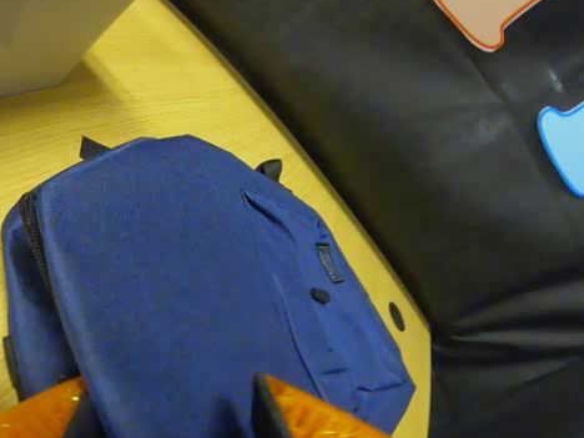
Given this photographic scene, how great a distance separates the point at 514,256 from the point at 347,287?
1.372 ft

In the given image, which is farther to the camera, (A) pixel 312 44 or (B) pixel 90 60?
(A) pixel 312 44

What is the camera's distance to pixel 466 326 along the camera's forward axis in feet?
2.57

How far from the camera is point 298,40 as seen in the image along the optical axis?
0.63m

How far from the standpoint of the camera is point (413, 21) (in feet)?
1.81

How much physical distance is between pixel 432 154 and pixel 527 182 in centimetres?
18.7

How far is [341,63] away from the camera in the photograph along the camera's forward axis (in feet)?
2.06

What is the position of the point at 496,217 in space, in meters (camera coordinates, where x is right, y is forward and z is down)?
(0.377, 0.658, -0.001)

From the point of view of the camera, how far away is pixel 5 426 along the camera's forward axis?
0.08 m

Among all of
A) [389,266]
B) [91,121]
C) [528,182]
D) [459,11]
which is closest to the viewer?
[91,121]

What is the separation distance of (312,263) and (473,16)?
20.09 inches

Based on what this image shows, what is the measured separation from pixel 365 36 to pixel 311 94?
15.3cm

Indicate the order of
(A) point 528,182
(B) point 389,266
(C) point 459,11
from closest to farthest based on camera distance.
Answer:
(C) point 459,11 < (A) point 528,182 < (B) point 389,266

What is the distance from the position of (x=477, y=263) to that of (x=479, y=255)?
0.072ft

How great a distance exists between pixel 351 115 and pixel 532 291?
52.9cm

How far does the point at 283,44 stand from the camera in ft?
2.10

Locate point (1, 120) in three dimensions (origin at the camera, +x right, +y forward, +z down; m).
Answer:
(-0.205, 0.222, -0.083)

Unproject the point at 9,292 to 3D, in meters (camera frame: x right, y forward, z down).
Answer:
(-0.142, 0.162, 0.045)

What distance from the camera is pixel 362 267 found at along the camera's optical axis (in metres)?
0.63

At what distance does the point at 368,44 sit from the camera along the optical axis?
1.950ft

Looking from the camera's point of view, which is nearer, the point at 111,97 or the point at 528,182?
the point at 111,97

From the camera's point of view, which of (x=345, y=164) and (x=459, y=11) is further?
(x=345, y=164)

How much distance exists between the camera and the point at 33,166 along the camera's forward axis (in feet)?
0.75
